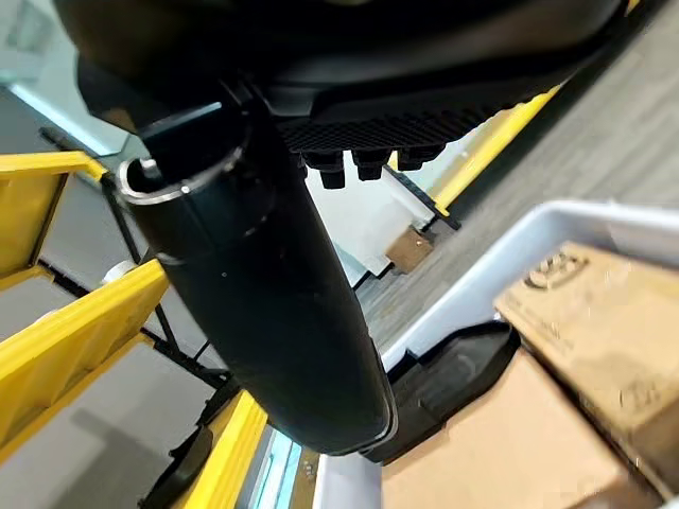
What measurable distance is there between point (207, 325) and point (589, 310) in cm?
39.0

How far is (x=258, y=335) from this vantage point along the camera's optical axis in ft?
0.204

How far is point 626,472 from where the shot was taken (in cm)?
24.6

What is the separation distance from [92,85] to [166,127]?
0.035 ft

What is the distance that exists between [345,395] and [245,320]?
30 mm

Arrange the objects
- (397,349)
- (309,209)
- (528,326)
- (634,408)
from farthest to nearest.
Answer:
(397,349) > (528,326) > (634,408) > (309,209)

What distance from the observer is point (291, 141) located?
0.068m

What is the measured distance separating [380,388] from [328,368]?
2.0 cm

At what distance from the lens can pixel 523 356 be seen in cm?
40.4

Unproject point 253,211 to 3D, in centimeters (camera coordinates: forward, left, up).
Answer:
(5.3, 1.4, 0.9)

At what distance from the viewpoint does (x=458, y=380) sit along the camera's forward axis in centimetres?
44.3

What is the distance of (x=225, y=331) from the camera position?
0.203 ft

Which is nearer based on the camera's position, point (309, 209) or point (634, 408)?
point (309, 209)

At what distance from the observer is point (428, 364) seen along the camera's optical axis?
520 mm

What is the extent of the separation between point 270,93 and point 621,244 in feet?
1.361

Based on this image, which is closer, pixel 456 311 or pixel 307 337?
pixel 307 337

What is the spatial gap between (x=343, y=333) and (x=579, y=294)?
1.260 ft

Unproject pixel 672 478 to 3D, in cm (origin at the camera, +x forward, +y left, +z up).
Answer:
(22.0, -23.6, -15.2)

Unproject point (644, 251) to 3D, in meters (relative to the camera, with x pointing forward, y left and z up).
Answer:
(0.307, -0.293, 0.013)

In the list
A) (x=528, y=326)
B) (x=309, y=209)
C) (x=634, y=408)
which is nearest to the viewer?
(x=309, y=209)

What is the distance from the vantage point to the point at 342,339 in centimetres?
6.9

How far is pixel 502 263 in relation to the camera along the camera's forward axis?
0.474 meters
